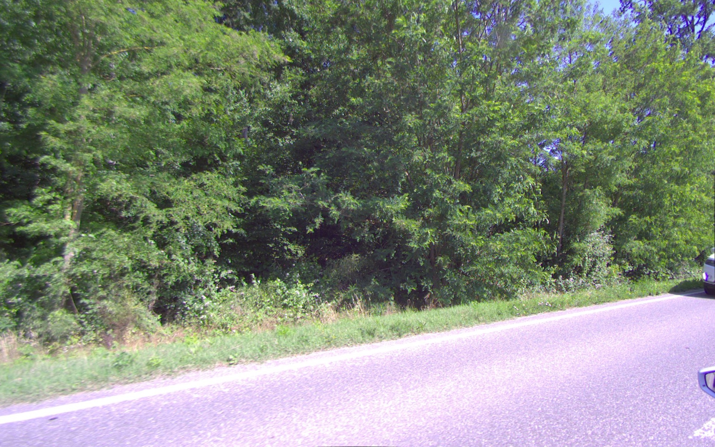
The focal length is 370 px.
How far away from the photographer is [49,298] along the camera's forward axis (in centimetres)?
699

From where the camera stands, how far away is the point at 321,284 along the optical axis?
1031cm

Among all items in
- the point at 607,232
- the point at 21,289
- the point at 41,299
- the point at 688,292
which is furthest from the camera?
the point at 607,232

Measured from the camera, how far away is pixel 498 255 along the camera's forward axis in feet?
30.3

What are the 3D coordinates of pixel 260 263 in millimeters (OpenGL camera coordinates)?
(-3361, -1210, -12308)

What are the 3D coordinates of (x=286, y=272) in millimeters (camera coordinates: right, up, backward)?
(-2095, -1273, -10439)

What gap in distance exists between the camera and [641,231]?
17696mm

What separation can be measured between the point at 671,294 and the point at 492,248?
476 cm

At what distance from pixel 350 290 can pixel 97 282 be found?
18.7 ft

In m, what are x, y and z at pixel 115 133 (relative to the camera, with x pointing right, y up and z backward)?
(-5.38, 1.95, -8.06)

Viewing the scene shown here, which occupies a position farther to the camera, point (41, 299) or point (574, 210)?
point (574, 210)

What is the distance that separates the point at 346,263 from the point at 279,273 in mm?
2078

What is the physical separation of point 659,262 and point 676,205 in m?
2.89

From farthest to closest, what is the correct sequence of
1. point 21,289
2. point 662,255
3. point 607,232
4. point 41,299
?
point 662,255, point 607,232, point 21,289, point 41,299

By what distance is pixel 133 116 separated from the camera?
6553 millimetres

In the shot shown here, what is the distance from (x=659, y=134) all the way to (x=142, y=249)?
17.9 metres

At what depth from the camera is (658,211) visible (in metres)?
16.7

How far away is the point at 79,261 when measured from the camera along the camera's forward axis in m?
7.04

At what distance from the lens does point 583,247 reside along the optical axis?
1319 cm

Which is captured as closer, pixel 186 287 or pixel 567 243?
pixel 186 287

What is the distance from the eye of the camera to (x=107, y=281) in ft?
23.9

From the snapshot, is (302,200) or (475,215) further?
(302,200)

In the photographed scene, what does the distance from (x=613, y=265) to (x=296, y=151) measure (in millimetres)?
12959
